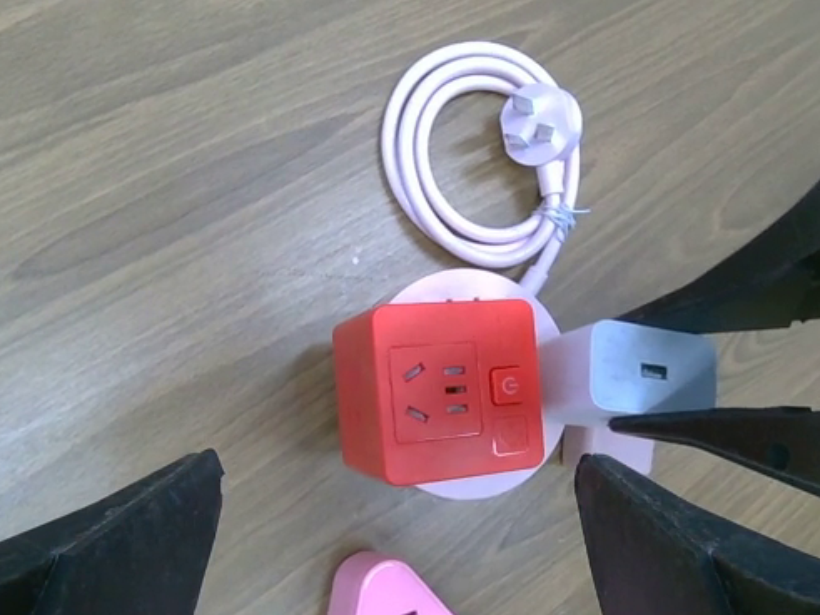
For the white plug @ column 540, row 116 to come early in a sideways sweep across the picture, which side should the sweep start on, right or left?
Right
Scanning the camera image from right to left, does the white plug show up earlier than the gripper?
Yes
